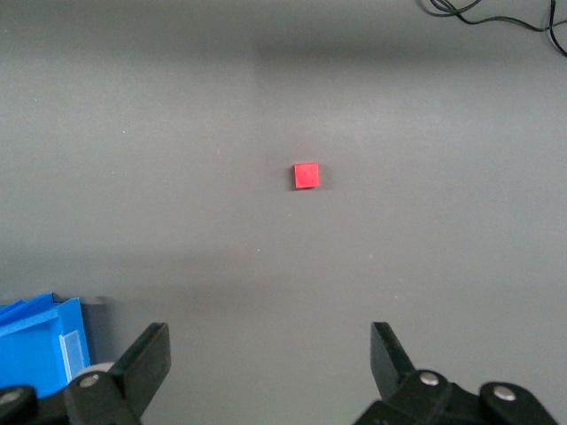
The depth of the point at (122,33) is 20.7 inches.
The z-distance from the camera to the point at (446,383) is 4.0 inches.
Taking depth into account, the point at (214,175) and the point at (122,33) are 10.2 inches apart.
The camera sees the point at (424,131) at a depth of 21.5 inches.
The point at (435,325) and the point at (446,383) are 21.9 inches apart.
The picture puts the point at (435,325) at a depth of 23.5 inches.
distance from the point at (424,131) to the point at (117,167) is roughly 19.7 inches
